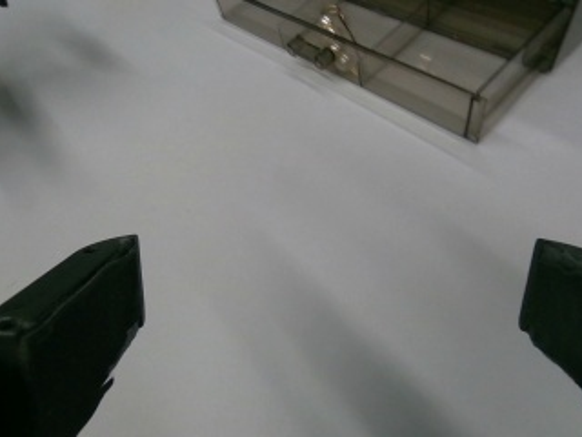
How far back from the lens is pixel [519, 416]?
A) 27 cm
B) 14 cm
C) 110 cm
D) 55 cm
B)
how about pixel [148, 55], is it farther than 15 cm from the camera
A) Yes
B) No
A)
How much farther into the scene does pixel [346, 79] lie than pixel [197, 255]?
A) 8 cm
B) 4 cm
B)
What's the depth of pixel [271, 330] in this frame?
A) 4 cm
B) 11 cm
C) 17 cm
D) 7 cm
C)
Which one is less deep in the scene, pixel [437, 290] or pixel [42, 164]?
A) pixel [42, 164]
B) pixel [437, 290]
B)
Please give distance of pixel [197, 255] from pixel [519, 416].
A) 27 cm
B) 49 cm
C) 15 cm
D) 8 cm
C)
